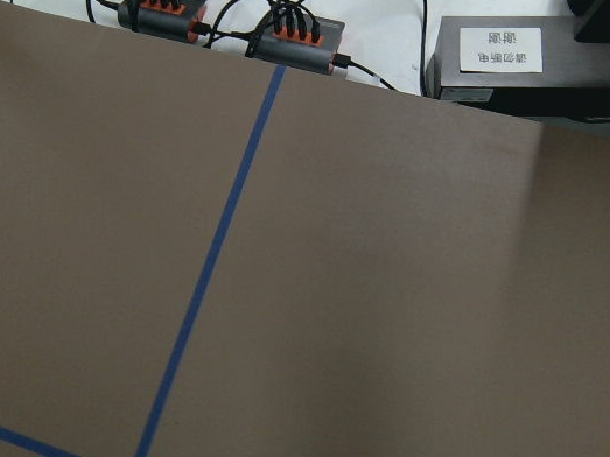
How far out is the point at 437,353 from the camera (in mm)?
451

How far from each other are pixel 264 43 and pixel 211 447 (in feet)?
1.390

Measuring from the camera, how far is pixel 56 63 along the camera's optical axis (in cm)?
55.6

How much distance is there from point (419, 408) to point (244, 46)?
17.90 inches

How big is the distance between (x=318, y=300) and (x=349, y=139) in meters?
0.151

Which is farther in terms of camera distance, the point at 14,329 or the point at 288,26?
the point at 288,26

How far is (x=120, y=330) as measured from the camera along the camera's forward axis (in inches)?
19.19

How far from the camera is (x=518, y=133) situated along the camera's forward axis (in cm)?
48.2

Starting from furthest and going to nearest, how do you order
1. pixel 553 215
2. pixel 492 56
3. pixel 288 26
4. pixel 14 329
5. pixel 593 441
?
pixel 288 26 → pixel 492 56 → pixel 14 329 → pixel 553 215 → pixel 593 441

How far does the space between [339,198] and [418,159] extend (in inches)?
3.14

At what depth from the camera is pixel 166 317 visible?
1.592ft

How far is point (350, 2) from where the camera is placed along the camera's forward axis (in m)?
0.649

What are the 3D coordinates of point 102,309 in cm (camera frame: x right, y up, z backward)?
(-18.4, -7.4, -49.4)

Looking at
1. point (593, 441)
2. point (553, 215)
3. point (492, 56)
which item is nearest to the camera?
point (593, 441)

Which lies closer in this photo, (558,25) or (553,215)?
(553,215)

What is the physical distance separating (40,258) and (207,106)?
0.699ft

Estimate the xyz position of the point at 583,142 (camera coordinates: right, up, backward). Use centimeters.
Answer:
(24.7, 7.6, -47.3)

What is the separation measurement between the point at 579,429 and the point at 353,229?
243mm

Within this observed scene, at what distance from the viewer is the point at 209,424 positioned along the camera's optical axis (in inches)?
18.12

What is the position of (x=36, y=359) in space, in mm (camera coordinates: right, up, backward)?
(-242, -118, -491)

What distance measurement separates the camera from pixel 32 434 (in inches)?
18.74

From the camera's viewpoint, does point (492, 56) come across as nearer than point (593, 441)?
No

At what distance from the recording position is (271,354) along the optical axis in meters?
0.467
